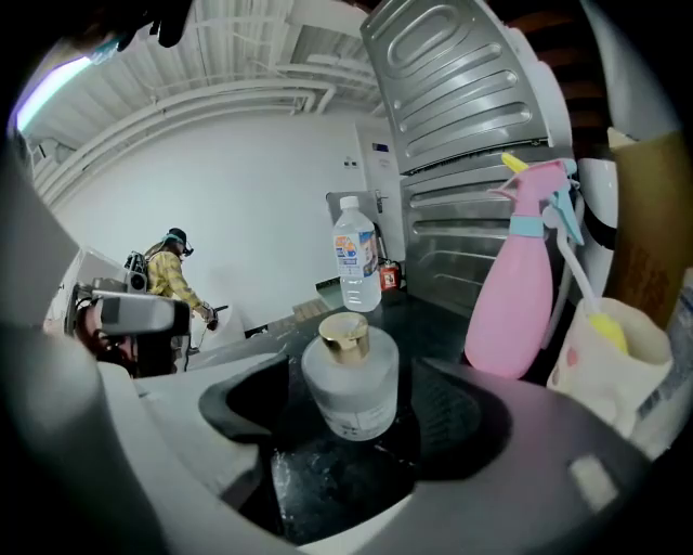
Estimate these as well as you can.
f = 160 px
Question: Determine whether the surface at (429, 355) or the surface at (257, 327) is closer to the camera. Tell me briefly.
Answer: the surface at (429, 355)

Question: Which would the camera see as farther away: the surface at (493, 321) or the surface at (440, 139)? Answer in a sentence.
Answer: The surface at (440, 139) is further.

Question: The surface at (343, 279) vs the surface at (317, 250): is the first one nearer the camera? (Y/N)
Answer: Y

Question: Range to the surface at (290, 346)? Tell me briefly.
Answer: Looks like 24.2 centimeters.

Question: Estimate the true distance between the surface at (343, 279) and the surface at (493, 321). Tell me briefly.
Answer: Around 23.4 centimeters.

